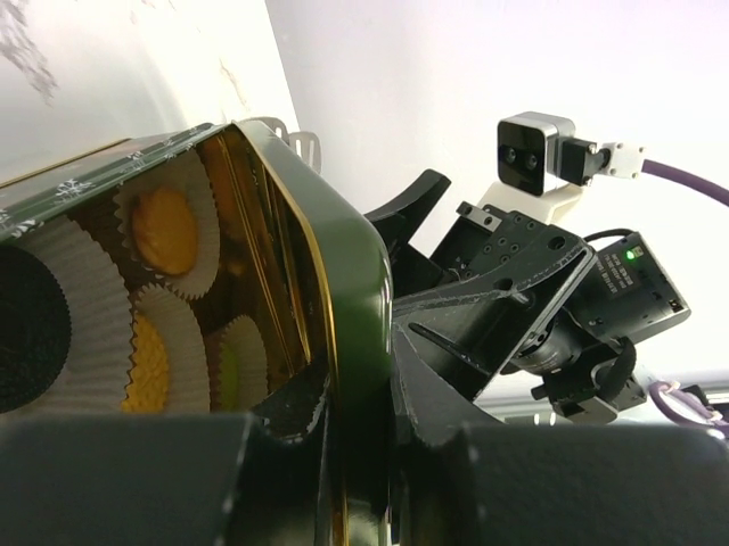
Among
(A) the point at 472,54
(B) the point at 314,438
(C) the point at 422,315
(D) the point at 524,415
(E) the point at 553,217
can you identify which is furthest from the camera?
(D) the point at 524,415

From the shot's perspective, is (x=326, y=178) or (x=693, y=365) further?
(x=693, y=365)

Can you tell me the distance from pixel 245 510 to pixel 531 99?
24.64 inches

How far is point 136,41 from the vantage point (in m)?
0.229

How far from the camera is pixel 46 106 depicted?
0.167 metres

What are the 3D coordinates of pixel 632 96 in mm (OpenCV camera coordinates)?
(333, -228, 562)

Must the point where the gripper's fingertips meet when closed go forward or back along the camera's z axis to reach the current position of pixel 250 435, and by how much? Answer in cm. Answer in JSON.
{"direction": "back", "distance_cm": 11.1}

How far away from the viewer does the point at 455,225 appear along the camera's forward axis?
298 millimetres

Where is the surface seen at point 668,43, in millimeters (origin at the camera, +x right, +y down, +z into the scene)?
(351, -274, 521)

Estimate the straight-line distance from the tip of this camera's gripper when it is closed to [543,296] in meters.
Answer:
0.104

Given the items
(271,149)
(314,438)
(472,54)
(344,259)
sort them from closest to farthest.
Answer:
(314,438), (344,259), (271,149), (472,54)

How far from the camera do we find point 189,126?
0.276 metres

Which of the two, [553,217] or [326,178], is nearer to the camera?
[553,217]

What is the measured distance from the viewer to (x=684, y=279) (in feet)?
2.401

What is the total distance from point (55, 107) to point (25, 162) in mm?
30

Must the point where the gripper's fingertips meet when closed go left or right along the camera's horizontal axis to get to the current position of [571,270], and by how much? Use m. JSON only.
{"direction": "right", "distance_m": 0.095}

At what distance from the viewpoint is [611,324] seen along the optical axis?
0.928ft

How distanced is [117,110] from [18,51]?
0.050 m

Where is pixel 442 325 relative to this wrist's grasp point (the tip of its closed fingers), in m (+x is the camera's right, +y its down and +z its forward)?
(0.035, 0.005, 0.058)

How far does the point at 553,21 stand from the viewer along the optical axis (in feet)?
1.683

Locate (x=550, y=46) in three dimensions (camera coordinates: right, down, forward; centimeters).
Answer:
(21.6, -27.5, 53.0)

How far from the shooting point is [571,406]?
0.327 meters

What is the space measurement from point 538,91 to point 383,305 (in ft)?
1.864

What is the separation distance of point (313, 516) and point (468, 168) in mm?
617

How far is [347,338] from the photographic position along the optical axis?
92 mm

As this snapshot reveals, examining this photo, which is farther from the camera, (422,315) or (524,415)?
(524,415)

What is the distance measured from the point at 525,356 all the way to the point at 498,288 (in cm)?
10.7
